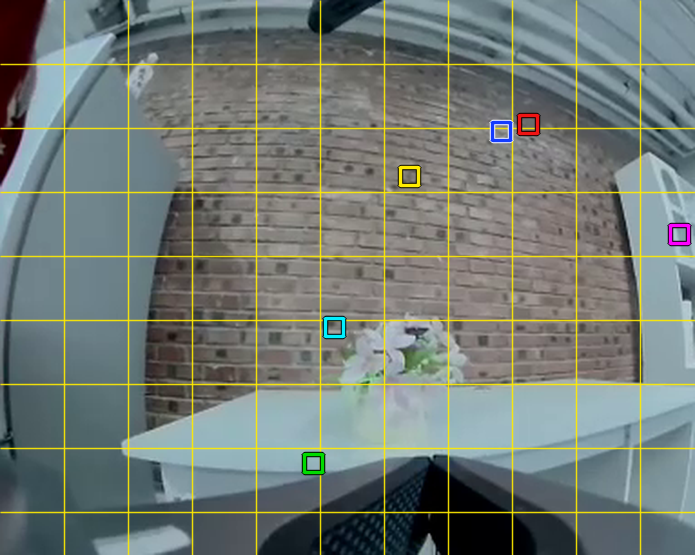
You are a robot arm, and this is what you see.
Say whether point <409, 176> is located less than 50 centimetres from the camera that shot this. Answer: no
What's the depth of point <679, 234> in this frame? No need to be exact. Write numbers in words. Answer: seventy-one centimetres
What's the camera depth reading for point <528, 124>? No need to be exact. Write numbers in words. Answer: one hundred eighteen centimetres
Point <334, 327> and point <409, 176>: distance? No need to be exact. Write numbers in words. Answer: sixty-four centimetres
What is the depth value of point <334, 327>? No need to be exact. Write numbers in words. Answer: eighty-nine centimetres
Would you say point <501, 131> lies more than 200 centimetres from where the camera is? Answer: no
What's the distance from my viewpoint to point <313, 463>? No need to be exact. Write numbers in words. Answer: twenty-seven centimetres
